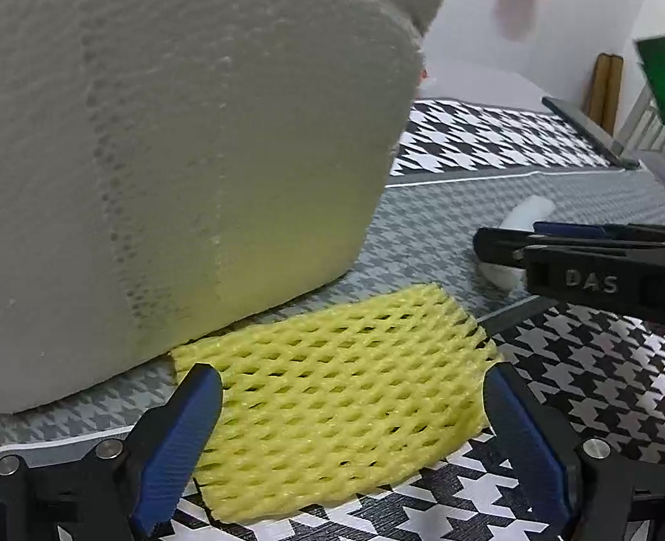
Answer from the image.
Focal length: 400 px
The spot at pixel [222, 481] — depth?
10.9 cm.
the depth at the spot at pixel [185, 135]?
8.1 cm.
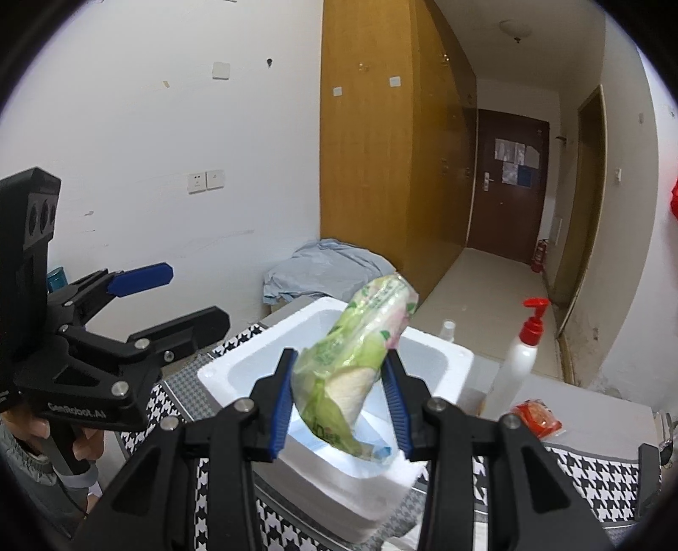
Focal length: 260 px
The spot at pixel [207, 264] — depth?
106.7 cm.
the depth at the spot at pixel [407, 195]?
123.6 cm.
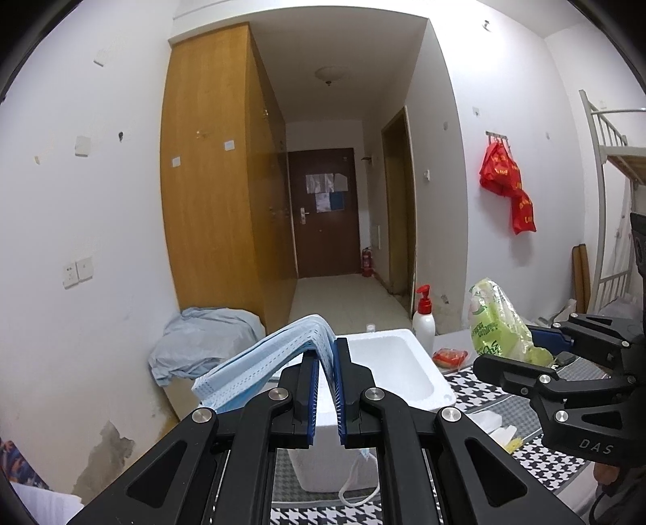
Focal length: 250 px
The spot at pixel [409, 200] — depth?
235.6 cm.
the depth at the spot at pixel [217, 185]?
125.8 cm.
